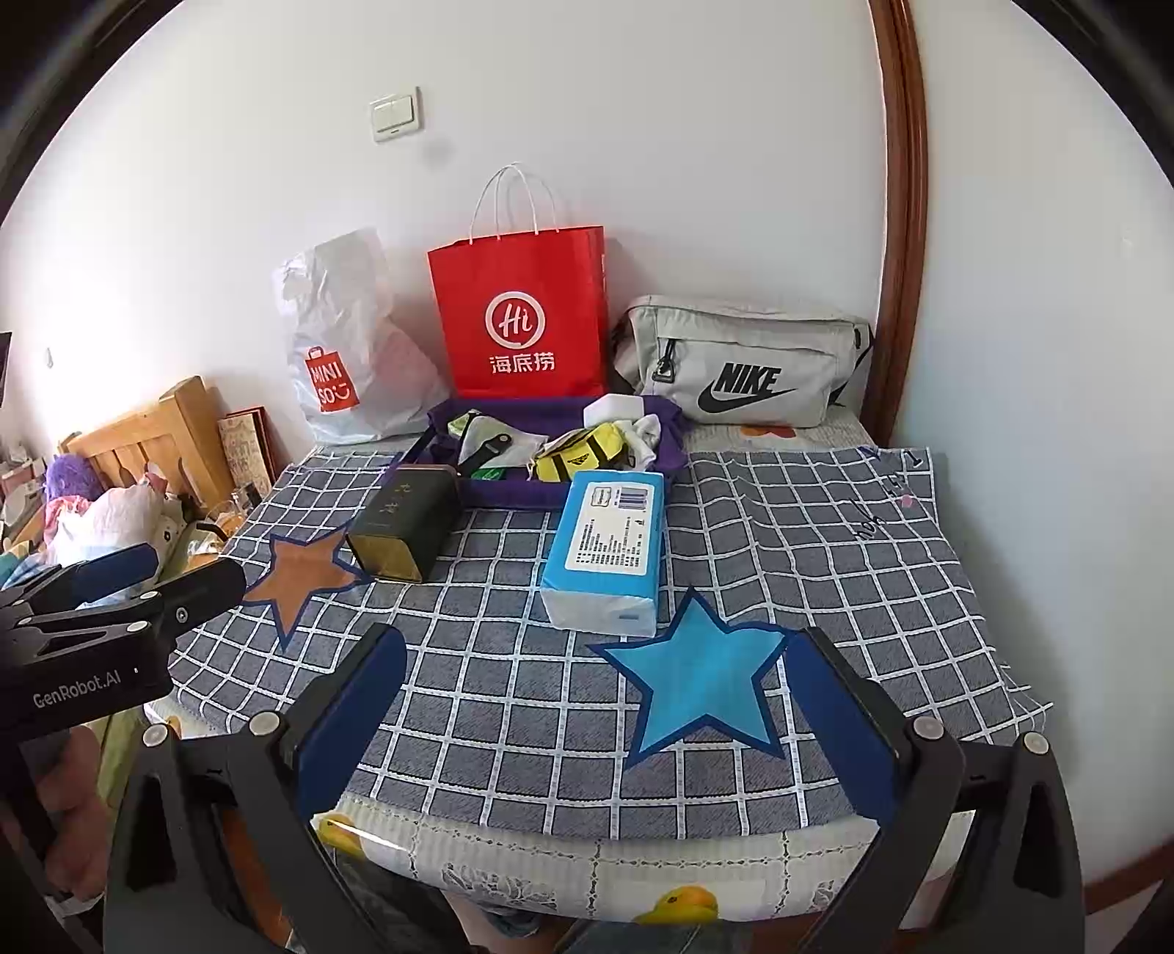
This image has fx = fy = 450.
**Suppose the image is rotated 180 degrees. Which of the yellow pouch or the blue star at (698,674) would end up nearer the top edge? Answer in JSON.**
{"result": "the blue star"}

**Sorting items by how far they are from the camera, closest first, does the yellow pouch come after the blue tissue pack? Answer in JSON.**
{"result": "yes"}

**With +z pointing forward from the camera, does the blue tissue pack have the greater z coordinate compared with the yellow pouch? Answer in JSON.**
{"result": "no"}

